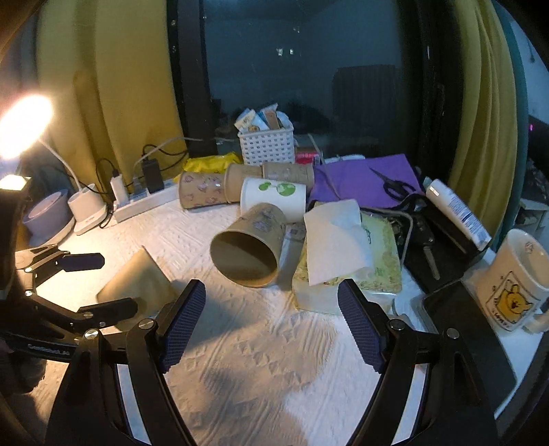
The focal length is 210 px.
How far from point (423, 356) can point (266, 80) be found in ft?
1.978

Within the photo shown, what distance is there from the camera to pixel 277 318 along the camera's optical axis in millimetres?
186

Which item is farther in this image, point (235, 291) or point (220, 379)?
point (235, 291)

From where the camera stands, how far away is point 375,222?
210mm

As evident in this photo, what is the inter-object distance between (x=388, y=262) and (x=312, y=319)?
0.088 metres

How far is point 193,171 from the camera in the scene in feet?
1.279

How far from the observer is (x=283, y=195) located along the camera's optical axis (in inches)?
10.50

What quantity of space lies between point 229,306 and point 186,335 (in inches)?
4.84

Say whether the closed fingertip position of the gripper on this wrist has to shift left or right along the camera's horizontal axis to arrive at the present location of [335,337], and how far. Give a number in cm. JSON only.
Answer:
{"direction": "right", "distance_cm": 5.5}

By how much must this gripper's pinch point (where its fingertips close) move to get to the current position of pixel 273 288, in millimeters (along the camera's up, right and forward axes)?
(-29, 0, 87)

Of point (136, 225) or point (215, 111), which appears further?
point (215, 111)

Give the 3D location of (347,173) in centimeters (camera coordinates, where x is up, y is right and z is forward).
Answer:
(9.4, 13.4, 35.4)

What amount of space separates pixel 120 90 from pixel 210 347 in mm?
502

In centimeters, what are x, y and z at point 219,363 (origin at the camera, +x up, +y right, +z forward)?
(-11.9, -4.6, 15.1)

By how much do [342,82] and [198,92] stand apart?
1.457ft

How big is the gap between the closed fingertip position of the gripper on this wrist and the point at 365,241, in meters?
0.085

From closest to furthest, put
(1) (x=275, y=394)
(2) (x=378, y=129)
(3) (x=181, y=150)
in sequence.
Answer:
(1) (x=275, y=394) < (3) (x=181, y=150) < (2) (x=378, y=129)

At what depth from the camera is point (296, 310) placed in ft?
0.626

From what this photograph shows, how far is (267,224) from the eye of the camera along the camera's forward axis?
0.697ft

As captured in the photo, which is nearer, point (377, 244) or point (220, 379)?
point (220, 379)

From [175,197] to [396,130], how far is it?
0.872 m

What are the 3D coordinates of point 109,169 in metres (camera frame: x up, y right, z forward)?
(0.134, -0.386, 0.379)

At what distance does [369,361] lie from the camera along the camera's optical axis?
0.067 meters

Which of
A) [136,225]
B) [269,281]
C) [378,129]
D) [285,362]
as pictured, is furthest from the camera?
[378,129]

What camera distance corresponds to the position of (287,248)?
259mm

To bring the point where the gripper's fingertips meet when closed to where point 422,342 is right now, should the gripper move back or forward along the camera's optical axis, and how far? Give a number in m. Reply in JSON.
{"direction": "back", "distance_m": 0.069}

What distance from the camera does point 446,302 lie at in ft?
0.486
